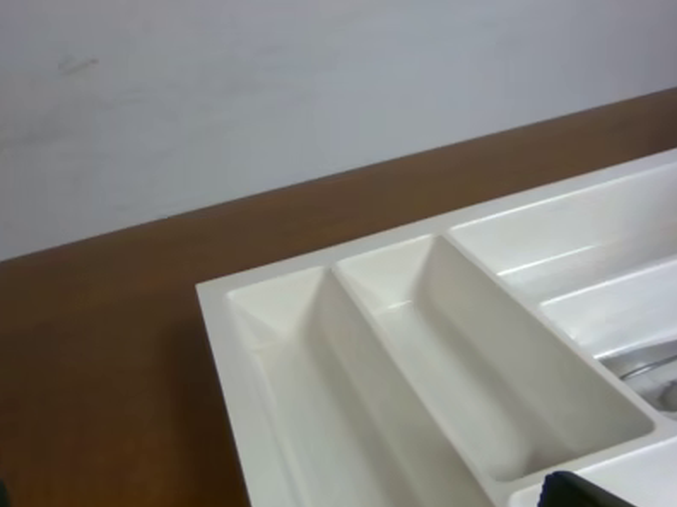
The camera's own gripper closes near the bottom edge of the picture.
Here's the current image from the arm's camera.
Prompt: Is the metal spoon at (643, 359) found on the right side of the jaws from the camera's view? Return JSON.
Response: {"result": true}

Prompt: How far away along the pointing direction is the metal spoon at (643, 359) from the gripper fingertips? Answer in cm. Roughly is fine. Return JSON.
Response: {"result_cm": 20}

